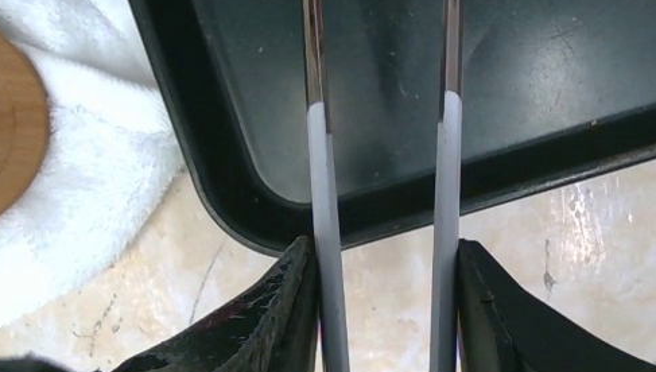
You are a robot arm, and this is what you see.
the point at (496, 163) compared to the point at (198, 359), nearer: point at (198, 359)
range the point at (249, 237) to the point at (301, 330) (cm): 14.0
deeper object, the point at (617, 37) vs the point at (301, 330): point at (617, 37)
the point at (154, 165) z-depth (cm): 23.8
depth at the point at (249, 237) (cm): 22.7
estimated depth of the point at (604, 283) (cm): 23.3
